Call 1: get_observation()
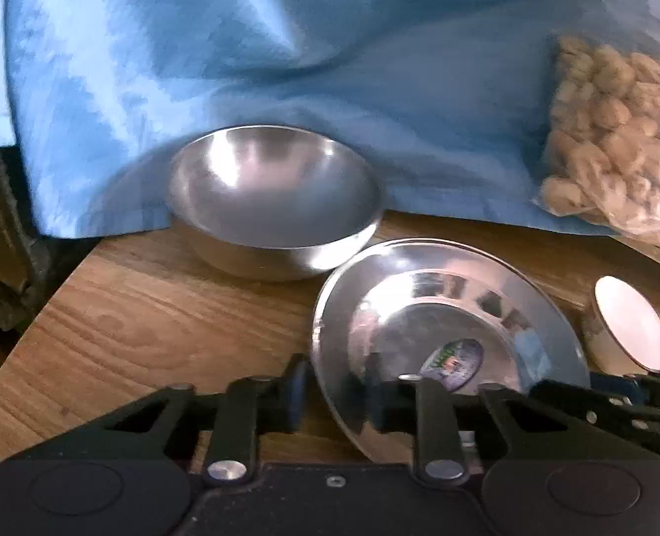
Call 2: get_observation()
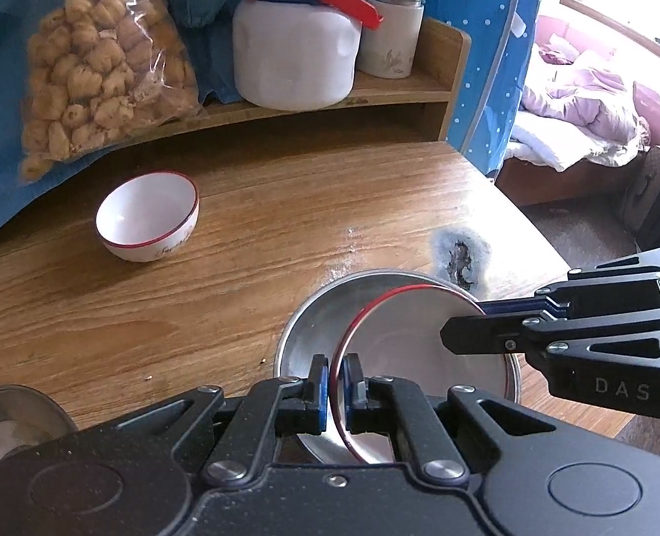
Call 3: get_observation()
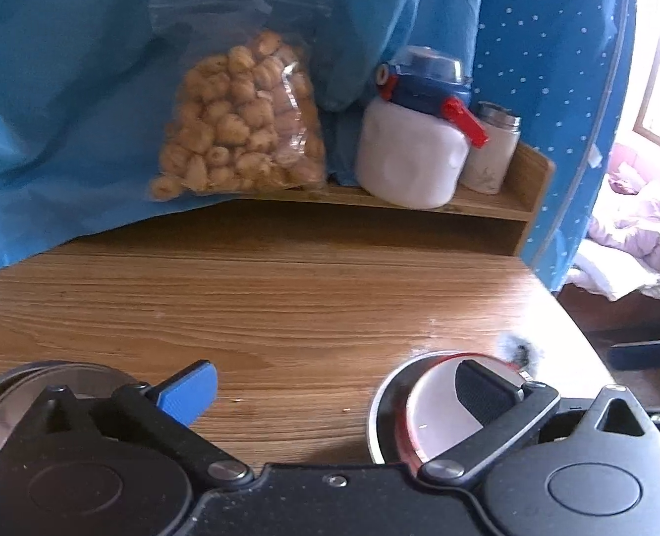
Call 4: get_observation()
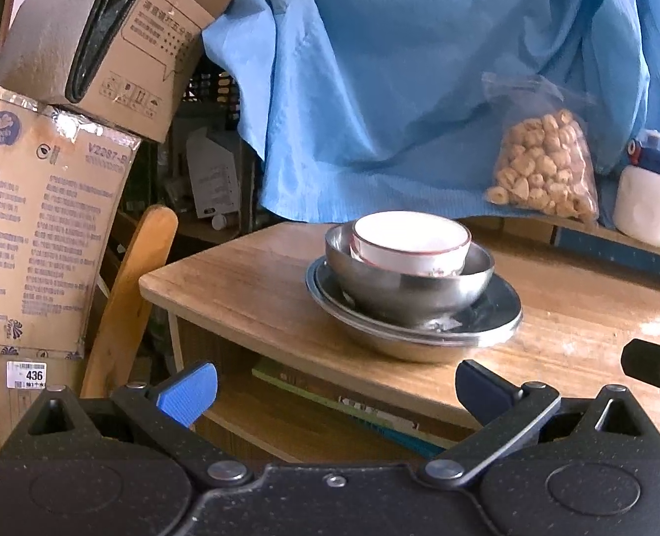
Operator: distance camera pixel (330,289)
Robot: Roughly 25.7 cm.
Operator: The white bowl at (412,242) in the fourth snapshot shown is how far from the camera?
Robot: Its depth is about 25.2 cm.
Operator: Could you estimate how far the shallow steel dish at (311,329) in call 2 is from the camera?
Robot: 18.7 cm.
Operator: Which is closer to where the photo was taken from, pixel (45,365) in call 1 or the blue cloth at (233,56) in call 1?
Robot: Pixel (45,365) in call 1 is closer to the camera.
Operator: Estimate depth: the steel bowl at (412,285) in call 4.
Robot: About 22.8 cm from the camera.
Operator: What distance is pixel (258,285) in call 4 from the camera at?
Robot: Pixel (258,285) in call 4 sits about 32.2 cm away.
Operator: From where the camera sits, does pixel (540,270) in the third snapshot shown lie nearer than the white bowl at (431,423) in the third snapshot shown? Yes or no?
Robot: No.
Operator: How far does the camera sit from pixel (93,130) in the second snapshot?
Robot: Looks like 22.7 cm.
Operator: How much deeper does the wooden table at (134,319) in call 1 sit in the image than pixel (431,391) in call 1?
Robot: by 8.5 cm
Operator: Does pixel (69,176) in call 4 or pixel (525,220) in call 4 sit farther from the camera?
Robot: Pixel (525,220) in call 4.
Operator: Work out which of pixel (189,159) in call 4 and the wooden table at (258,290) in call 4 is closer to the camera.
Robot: That would be the wooden table at (258,290) in call 4.
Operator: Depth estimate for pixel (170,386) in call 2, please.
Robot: Approximately 21.0 cm.
